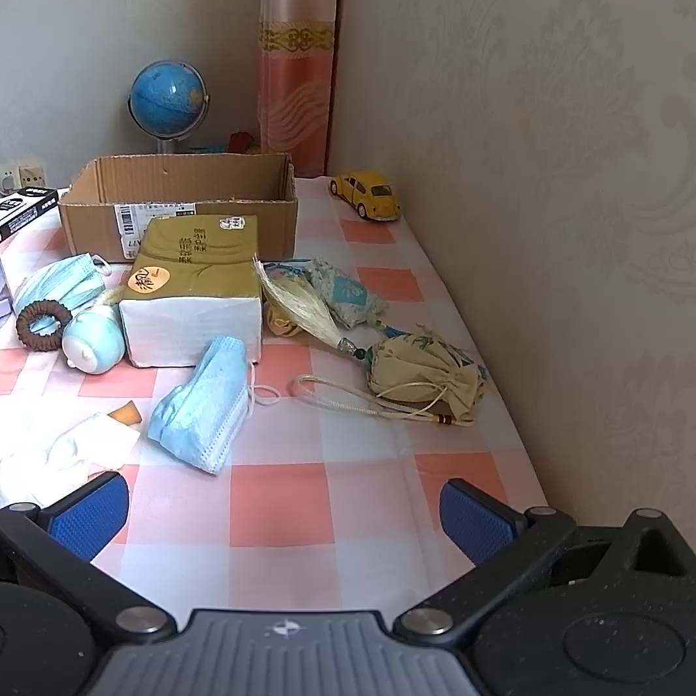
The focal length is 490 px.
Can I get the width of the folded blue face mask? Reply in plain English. My estimate is 0.045 metres.
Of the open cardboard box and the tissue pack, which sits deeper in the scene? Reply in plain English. The open cardboard box, it's more distant.
